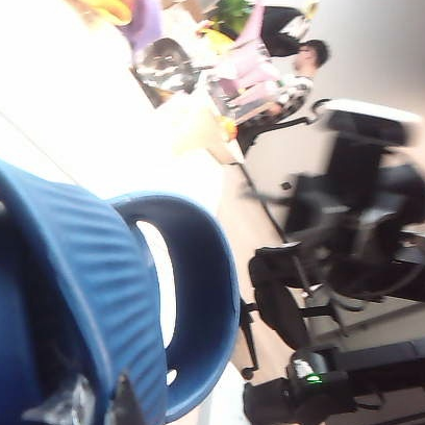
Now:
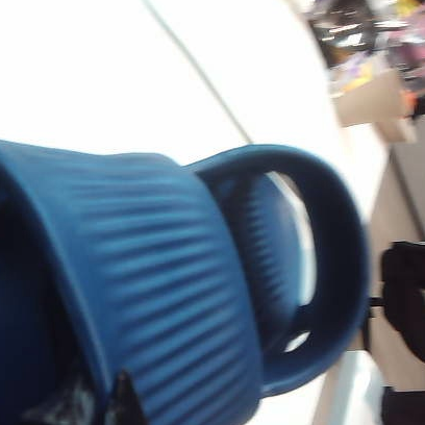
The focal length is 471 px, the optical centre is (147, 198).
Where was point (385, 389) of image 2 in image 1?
[245, 385]
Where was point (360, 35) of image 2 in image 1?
[180, 76]
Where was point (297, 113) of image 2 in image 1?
[131, 151]
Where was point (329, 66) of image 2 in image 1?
[156, 106]
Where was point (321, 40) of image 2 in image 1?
[145, 83]
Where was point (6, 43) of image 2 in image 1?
out of view
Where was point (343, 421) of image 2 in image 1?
[210, 424]
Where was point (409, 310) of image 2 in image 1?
[281, 308]
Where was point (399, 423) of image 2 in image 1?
[261, 413]
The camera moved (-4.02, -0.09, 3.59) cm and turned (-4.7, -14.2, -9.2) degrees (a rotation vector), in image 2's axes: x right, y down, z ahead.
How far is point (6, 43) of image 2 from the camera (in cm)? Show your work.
Same point in image 1: out of view, so can't triangulate
Estimated depth ≈ 27.4 cm
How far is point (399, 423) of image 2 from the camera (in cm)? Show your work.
Same point in image 1: (261, 413)
Lens distortion: small
Without the rotation = (261, 413) rotated by (4.7, 14.2, 9.2) degrees = (352, 410)
Parallax in x = 352 - 399 = -47 px
Pixels from centre = 352 - 147 = 205 px
Depth = (focal length * move right - pixels from centre * move ahead) / parallax = (471 * (-4.02) - 205 * 3.59) / (-47) = (-1893.42 - 735.95) / (-47) = -2629.37 / (-47) = 55.9 cm
